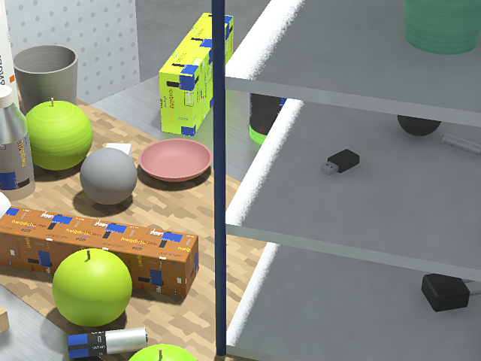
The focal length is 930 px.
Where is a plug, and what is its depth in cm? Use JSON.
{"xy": [446, 292], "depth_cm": 87.6}
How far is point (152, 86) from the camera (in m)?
1.286
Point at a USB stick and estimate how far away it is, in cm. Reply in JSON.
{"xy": [340, 162], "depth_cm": 83.2}
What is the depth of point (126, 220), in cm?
102.2
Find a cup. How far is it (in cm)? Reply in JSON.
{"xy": [46, 82], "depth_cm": 111.3}
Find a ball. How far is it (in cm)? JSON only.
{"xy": [108, 176], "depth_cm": 100.6}
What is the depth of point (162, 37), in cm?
316.7
